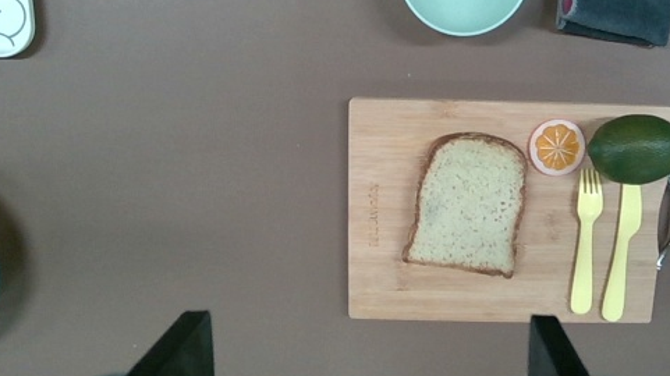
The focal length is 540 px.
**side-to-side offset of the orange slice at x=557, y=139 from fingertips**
I'd say 16.2 cm to the right.

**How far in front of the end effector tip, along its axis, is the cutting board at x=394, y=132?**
38.5 cm forward.

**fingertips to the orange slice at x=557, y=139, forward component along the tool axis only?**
38.1 cm in the pointing direction.

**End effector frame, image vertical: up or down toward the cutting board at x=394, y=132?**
Camera frame says up.

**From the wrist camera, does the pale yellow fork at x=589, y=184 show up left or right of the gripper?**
From what I can see, right.

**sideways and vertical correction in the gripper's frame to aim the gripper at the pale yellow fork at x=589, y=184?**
Shift 19.6 cm to the right and 3.9 cm down.

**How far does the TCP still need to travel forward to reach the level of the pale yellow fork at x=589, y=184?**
38.2 cm in the pointing direction.

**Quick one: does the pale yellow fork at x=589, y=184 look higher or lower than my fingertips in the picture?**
In the picture, the pale yellow fork at x=589, y=184 appears higher than the fingertips.

